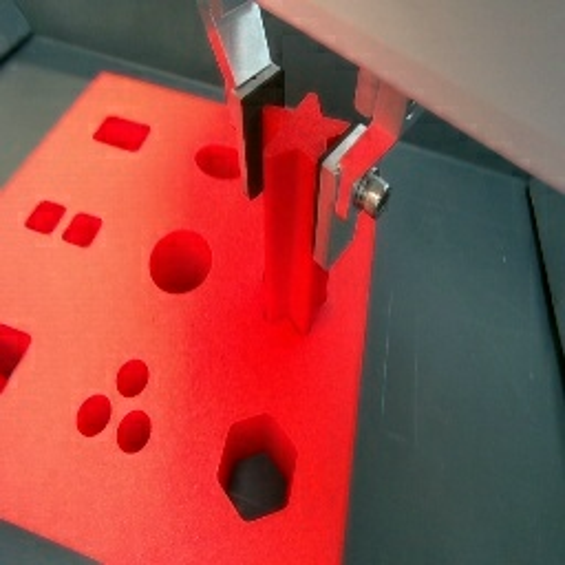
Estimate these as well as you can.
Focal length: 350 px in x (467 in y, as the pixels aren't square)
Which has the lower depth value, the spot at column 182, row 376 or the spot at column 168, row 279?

The spot at column 182, row 376.

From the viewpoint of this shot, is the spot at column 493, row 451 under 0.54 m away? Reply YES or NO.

YES.

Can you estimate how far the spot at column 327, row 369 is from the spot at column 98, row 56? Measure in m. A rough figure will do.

0.37 m.

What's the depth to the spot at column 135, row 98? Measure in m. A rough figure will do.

0.26 m.

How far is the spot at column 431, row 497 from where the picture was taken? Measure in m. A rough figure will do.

0.20 m.

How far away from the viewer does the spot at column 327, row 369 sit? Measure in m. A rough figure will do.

0.18 m.

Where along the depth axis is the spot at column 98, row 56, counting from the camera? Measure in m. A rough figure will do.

0.38 m.

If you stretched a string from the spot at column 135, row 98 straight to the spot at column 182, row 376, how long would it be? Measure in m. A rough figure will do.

0.18 m.

